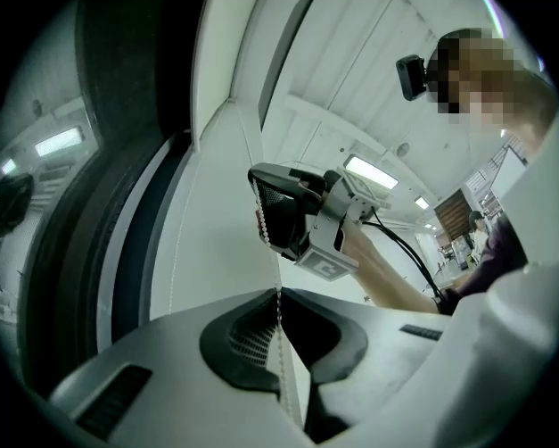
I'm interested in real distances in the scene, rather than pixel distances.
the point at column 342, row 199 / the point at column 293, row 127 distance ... 62.5in.
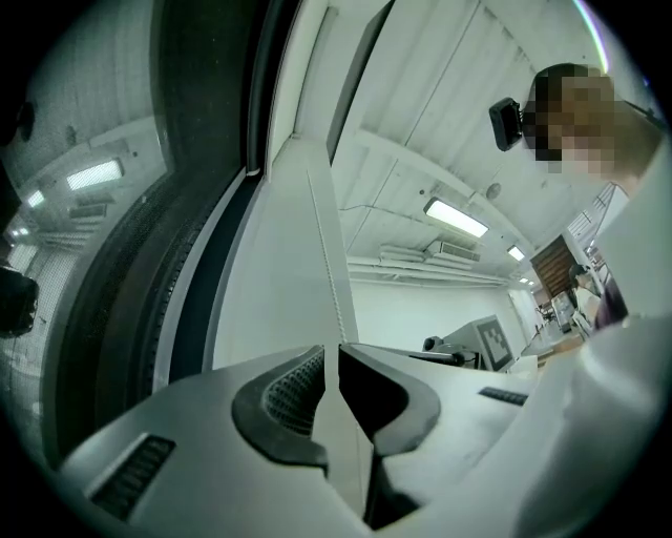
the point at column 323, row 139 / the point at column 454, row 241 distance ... 99.2in.
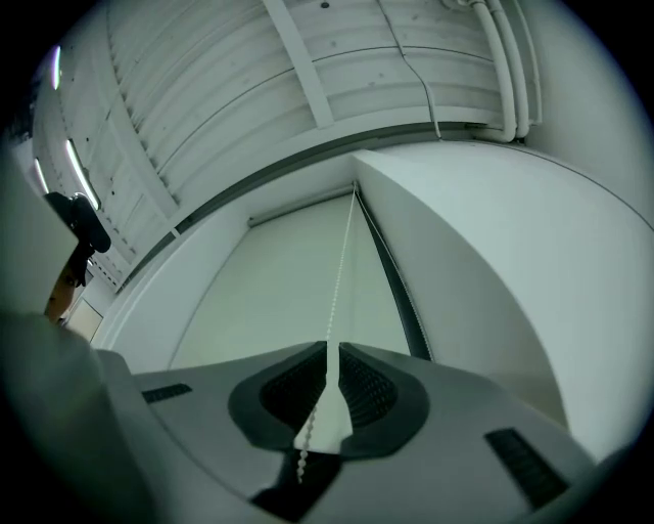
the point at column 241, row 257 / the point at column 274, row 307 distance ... 17.5in.
